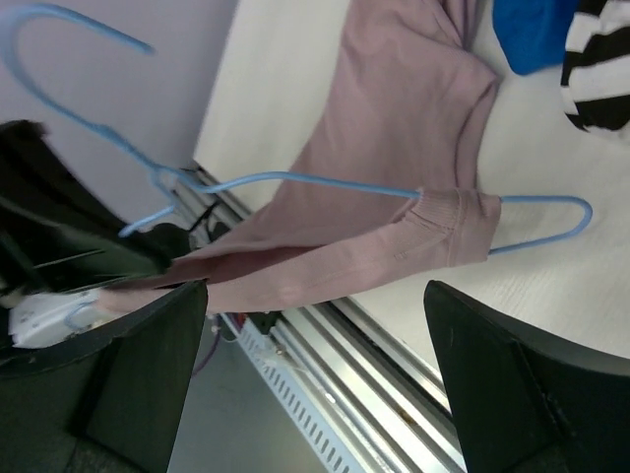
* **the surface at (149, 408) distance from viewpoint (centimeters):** 10.1
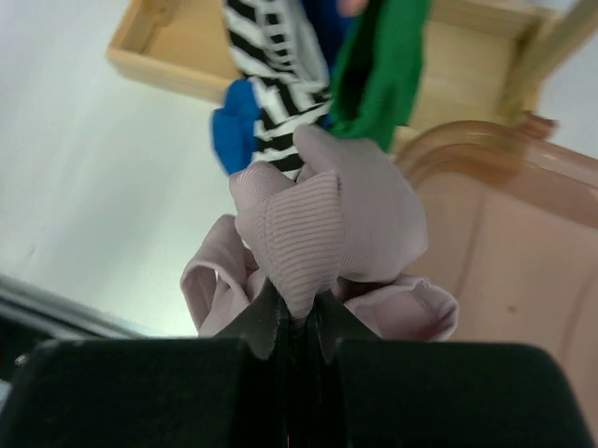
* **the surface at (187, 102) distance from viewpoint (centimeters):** 53.6
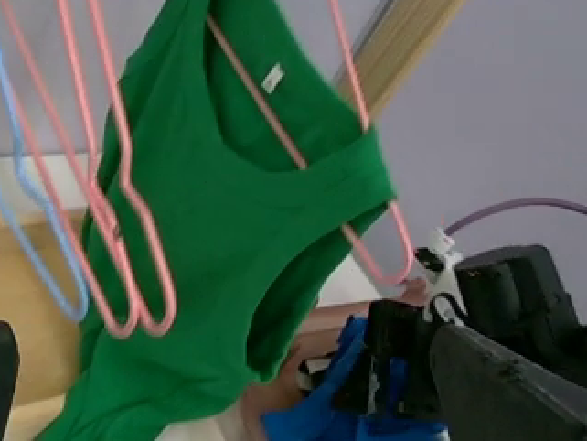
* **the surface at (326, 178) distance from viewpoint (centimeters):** 45.9
